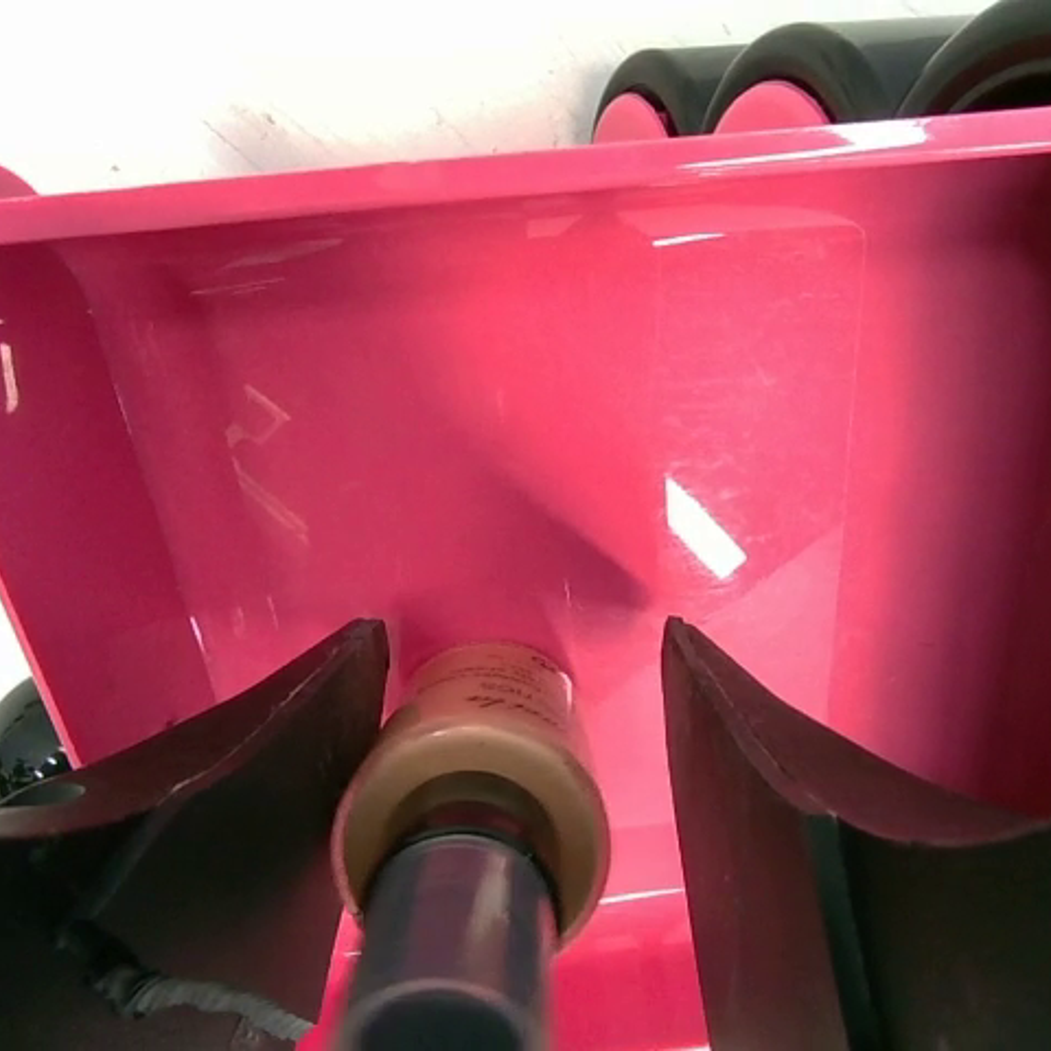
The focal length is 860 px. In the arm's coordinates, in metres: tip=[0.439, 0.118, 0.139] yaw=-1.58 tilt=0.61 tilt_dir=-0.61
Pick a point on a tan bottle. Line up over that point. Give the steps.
Tan bottle: at (482, 747)
Going straight down, the gripper lands at: (522, 633)
Offset right in the image ≈ -0.019 m
Offset up in the image ≈ 0.007 m (measured in the arm's xy plane; from this camera angle, the point appears below the landing spot)
Image right, in the arm's axes = (cos(yaw), sin(yaw)) = (cos(-1.58), sin(-1.58)) = (-0.009, -1.000)
Image up, in the arm's axes = (-sin(yaw), cos(yaw)) = (1.000, -0.009)
Move = offset right * image right + offset up * image up = -0.019 * (-0.009, -1.000) + 0.007 * (1.000, -0.009) = (0.007, 0.019) m
Goal = tip + move = (0.439, 0.118) + (0.007, 0.019) = (0.446, 0.137) m
Length of the move = sqrt(0.007^2 + 0.019^2) = 0.02025 m
Lined up before moving (within 0.02 m)? 0.02025 >= 0.02, so no
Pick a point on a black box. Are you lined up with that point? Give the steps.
Black box: at (800, 53)
Going straight down, the gripper lands at: (522, 633)
Offset right in the image ≈ 0.055 m
Offset up in the image ≈ 0.094 m
Image right, in the arm's axes = (cos(yaw), sin(yaw)) = (cos(-1.58), sin(-1.58)) = (-0.009, -1.000)
Image up, in the arm's axes = (-sin(yaw), cos(yaw)) = (1.000, -0.009)
Move = offset right * image right + offset up * image up = 0.055 * (-0.009, -1.000) + 0.094 * (1.000, -0.009) = (0.094, -0.056) m
Goal = tip + move = (0.439, 0.118) + (0.094, -0.056) = (0.533, 0.062) m
Length of the move = sqrt(0.094^2 + (-0.056)^2) = 0.109 m
Lined up (within 0.02 m)? 0.109 >= 0.02, so no
